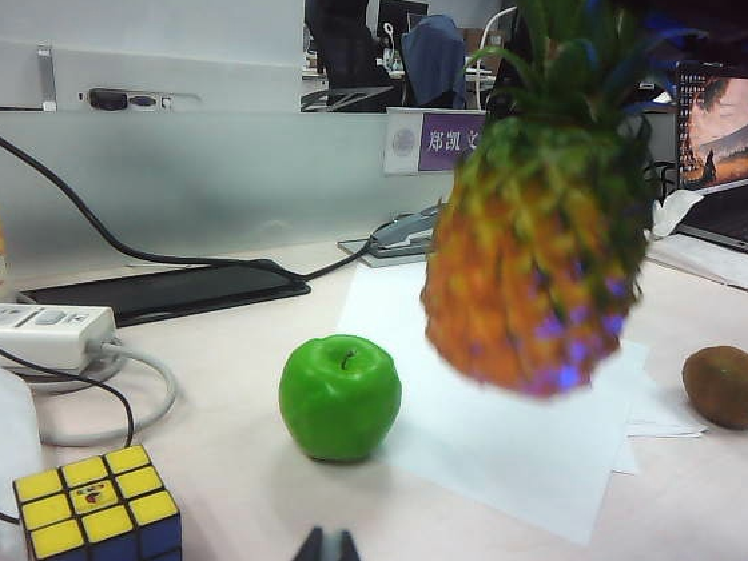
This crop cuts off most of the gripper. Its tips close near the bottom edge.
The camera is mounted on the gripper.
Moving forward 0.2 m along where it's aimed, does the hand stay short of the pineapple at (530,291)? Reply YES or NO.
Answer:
NO
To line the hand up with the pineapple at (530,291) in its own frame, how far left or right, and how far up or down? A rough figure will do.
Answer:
The sideways and vertical offset from the gripper's axis to the pineapple at (530,291) is 7 cm to the right and 4 cm down.
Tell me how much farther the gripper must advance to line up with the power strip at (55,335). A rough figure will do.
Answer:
30 cm more.
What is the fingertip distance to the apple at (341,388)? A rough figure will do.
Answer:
The fingertips are 27 cm from the apple at (341,388).
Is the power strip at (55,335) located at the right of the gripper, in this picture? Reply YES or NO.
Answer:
NO
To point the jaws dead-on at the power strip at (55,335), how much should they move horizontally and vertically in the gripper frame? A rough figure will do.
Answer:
In the tool frame, pointing the fingers straight at the power strip at (55,335) calls for a shift of 23 cm to the left and 15 cm down.
